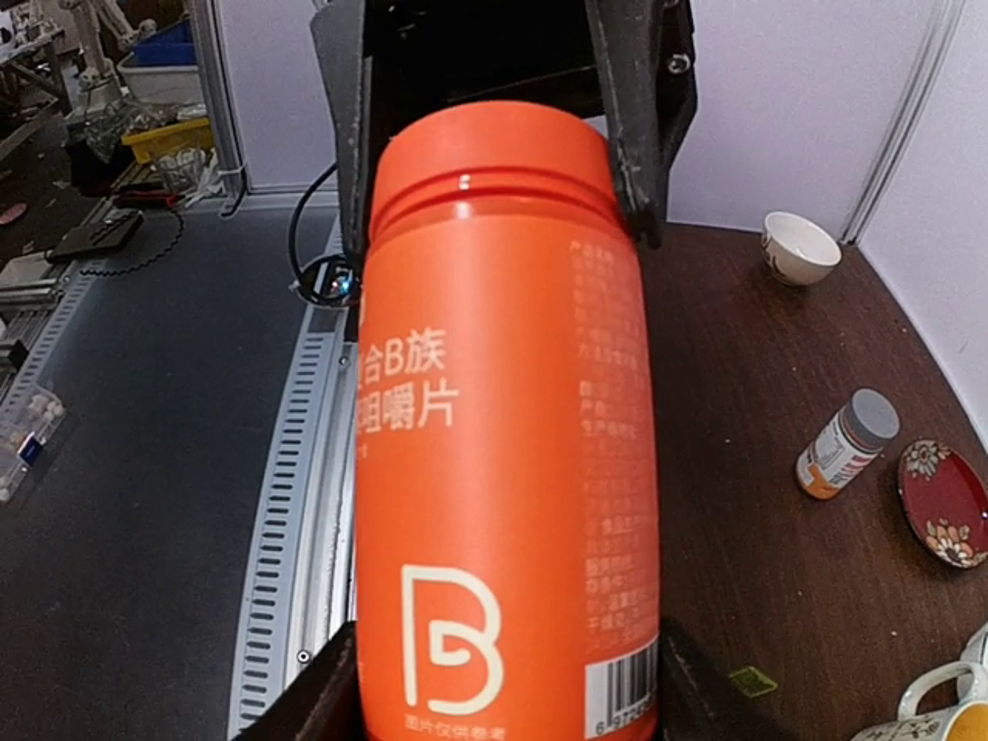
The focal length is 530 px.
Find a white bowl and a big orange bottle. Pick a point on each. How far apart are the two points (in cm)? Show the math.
White bowl: pixel (791, 253), depth ~ 58.2 cm
Big orange bottle: pixel (510, 487), depth ~ 6.9 cm
Offset in the image plane ~ 39.7 cm
Depth offset = 58.2 - 6.9 = 51.3 cm
Straight-line distance = sqrt(offset in the image plane**2 + depth offset**2) = sqrt(39.7**2 + 51.3**2) = 64.9 cm
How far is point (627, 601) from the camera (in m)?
0.070
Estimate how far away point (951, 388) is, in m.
0.539
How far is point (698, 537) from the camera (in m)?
0.399
